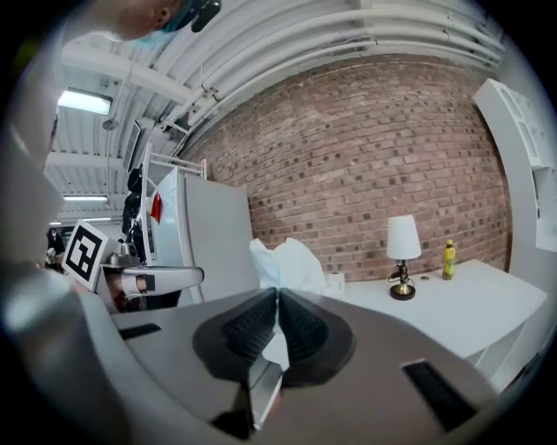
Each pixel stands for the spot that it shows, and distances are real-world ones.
distance from the point at 372,254 to the point at 270,151 is roughly 104.9 centimeters
The point at 311,249 lies at roughly 88.2 centimeters from the camera.
Measured from the camera, the point at 326,202 is 82.6 centimeters away.
